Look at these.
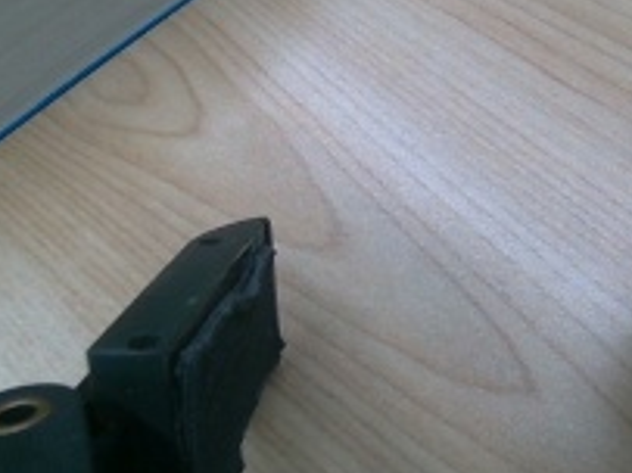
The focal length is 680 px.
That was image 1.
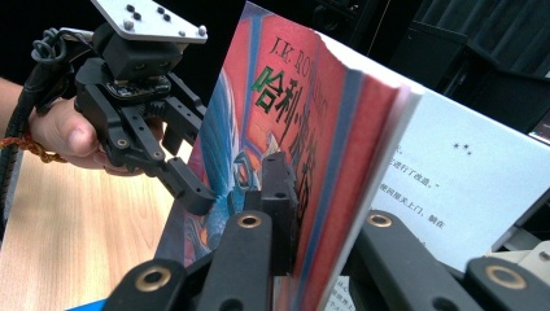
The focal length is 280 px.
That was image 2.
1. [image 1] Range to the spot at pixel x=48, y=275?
~120 millimetres.
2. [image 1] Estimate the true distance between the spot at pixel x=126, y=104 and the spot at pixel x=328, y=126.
~39 millimetres.
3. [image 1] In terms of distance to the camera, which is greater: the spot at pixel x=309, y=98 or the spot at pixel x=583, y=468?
The spot at pixel x=309, y=98.
